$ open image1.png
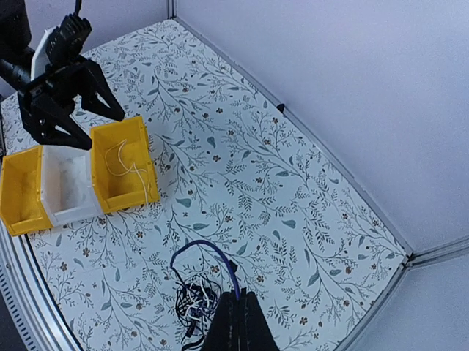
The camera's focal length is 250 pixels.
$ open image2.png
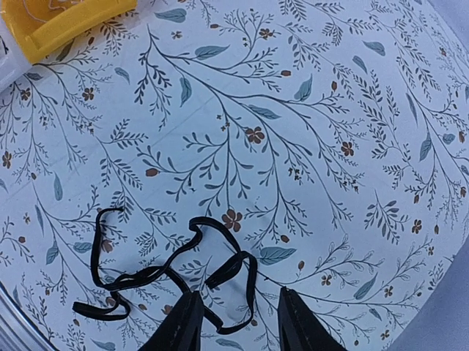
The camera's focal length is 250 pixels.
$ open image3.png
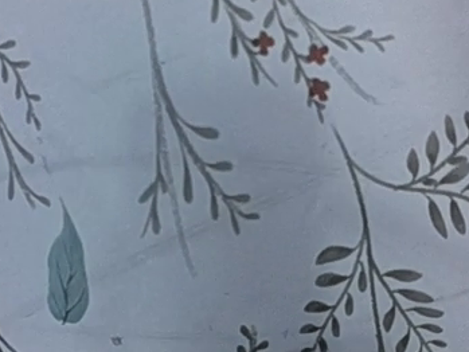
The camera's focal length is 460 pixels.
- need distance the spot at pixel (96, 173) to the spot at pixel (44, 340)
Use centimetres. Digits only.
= 4.4
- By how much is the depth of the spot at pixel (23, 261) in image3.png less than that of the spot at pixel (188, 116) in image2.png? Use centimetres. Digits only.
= 11.6
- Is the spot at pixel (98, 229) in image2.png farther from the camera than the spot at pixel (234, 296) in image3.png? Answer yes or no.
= yes
